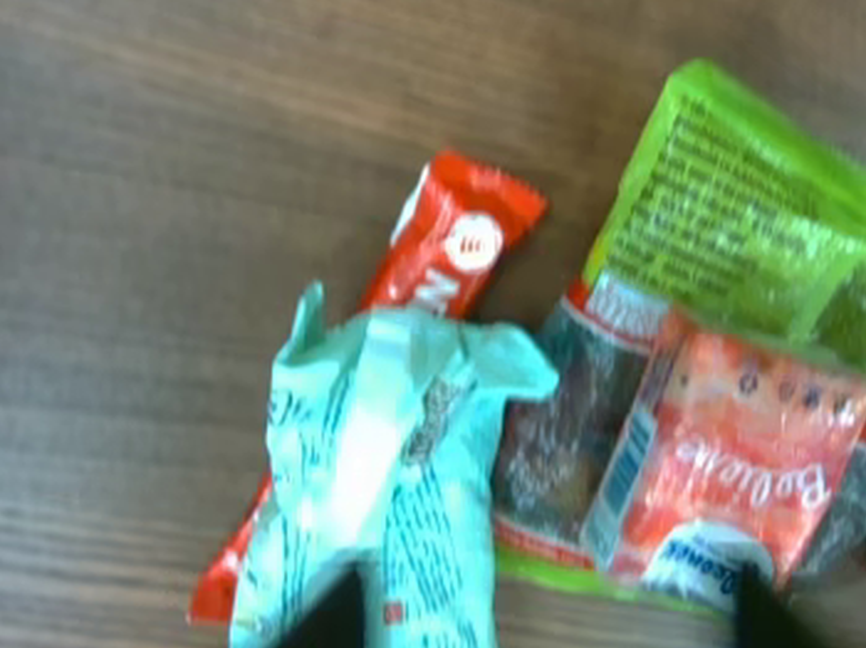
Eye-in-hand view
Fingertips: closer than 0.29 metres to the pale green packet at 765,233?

yes

